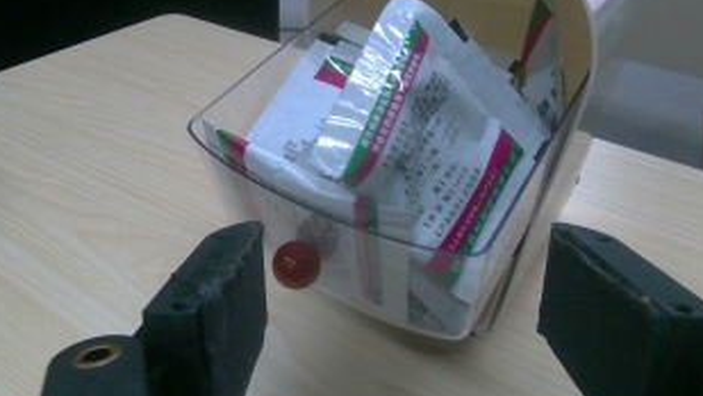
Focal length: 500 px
1. Depth estimate for the red knob, please. Report lengths in cm.
16.9 cm
2. Verify: width of the red knob > 3 cm? Yes or no?
no
